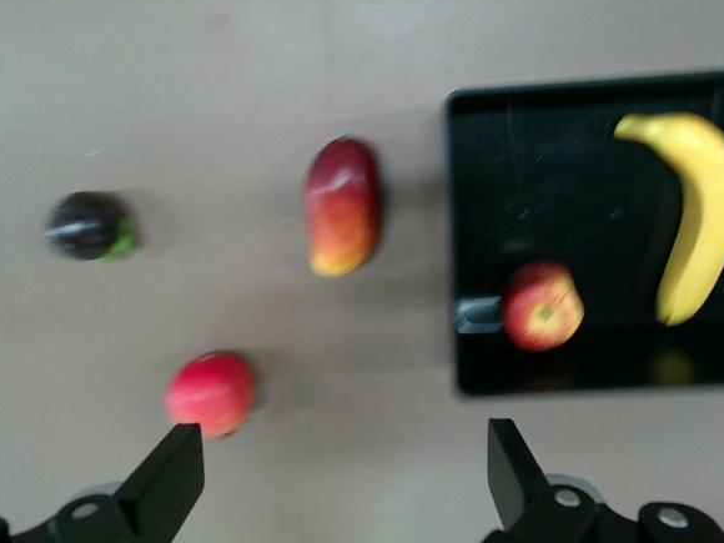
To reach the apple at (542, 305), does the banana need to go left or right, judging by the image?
left

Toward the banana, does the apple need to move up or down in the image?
up

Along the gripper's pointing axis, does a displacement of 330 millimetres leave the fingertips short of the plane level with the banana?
no

